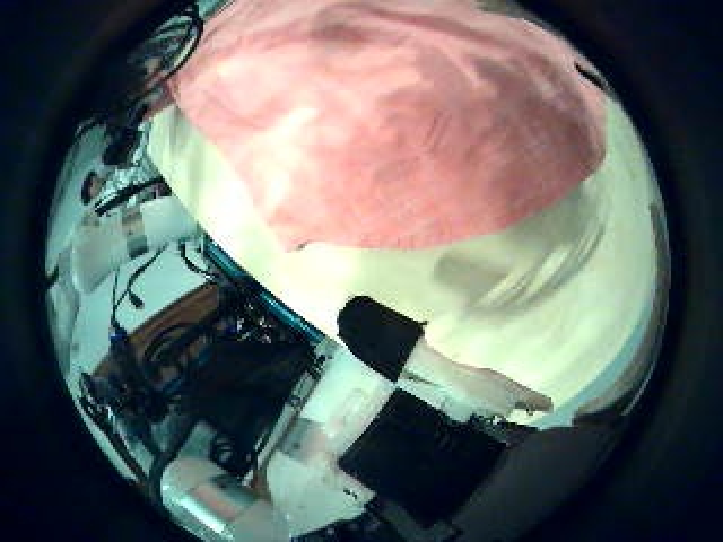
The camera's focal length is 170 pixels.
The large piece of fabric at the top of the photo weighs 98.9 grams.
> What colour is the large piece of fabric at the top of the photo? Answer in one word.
Pink
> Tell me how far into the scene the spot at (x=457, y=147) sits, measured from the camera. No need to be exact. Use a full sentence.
From the lens, the spot at (x=457, y=147) is about 0.07 metres away.
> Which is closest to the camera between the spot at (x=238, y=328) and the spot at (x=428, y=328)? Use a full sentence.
Checking the spot at (x=238, y=328) against the spot at (x=428, y=328), the one with less depth is the spot at (x=428, y=328).
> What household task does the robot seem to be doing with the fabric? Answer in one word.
Folding
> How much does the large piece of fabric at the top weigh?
It weighs 98.9 grams.
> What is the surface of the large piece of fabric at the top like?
It is wrinkled, with soft creases across it.
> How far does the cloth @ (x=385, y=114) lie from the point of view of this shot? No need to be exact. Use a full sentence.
Along the camera's viewing axis, the cloth @ (x=385, y=114) is 0.08 metres out.
